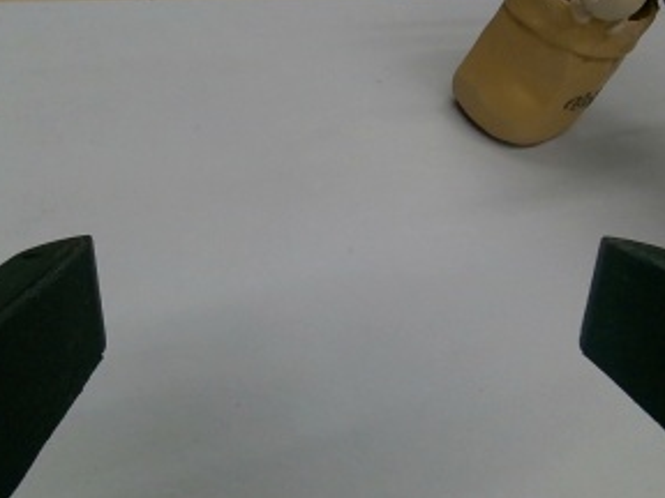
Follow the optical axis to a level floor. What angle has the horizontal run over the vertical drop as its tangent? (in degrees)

40

